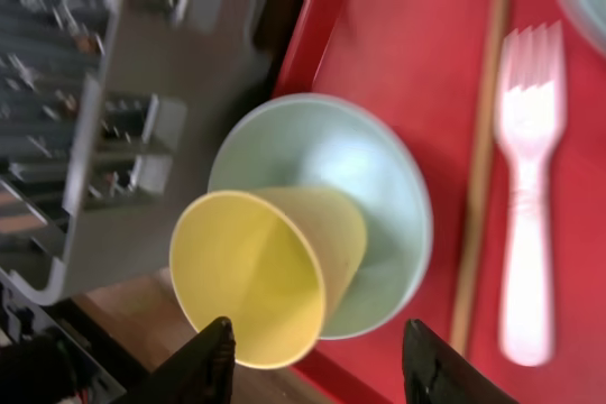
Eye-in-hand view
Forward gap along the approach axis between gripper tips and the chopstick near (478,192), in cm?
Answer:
Estimated 9.4 centimeters.
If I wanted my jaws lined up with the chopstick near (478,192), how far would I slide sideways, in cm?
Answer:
7.9 centimeters to the right.
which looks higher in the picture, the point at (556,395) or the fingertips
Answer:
The fingertips are higher in the picture.
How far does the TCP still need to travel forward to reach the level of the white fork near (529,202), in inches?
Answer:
I'd say 3.2 inches.
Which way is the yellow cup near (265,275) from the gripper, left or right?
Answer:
It's left for the yellow cup near (265,275).
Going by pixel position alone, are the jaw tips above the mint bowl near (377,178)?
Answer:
No.
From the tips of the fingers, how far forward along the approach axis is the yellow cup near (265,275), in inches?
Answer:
Close to 3.4 inches.
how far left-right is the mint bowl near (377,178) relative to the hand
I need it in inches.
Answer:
Approximately 1.3 inches to the right.
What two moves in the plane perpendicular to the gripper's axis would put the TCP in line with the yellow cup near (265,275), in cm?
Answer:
Move the gripper 2.8 centimeters to the left and 4.5 centimeters down.
